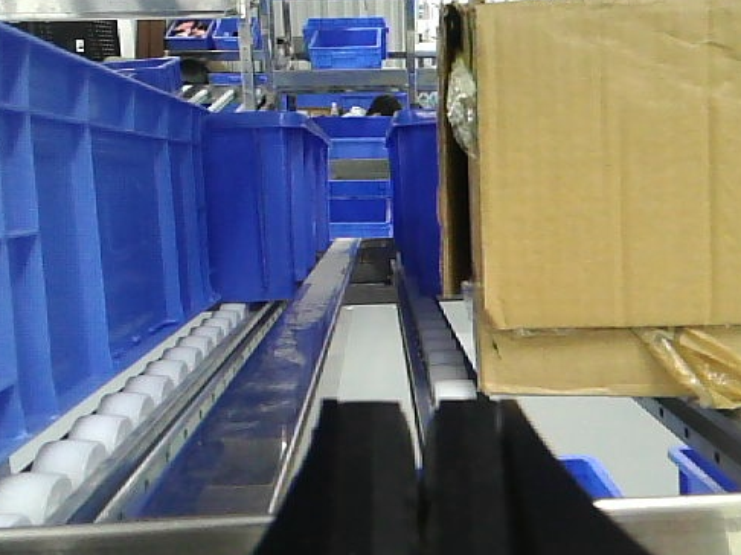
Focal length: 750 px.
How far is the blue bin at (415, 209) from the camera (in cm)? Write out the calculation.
Physical size ≈ 16.8 cm
Edge pixels: (410, 110), (420, 289)
Size in the image = √((420 - 410)² + (289 - 110)²) = 179 px
Depth = focal length · physical size / size in the image = 750 · 16.8 / 179 = 70.4 cm
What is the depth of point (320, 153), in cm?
92.6
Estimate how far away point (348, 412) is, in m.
0.105
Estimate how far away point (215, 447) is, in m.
0.265
